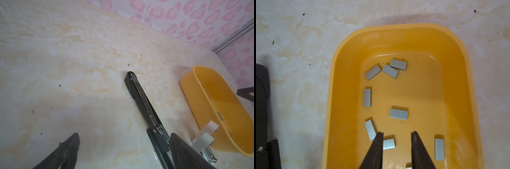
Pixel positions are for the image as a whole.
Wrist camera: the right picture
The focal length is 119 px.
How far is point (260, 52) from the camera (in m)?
0.244
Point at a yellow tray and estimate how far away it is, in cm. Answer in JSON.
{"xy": [332, 111], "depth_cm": 14.5}
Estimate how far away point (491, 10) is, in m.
0.204
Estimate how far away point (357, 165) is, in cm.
18.7
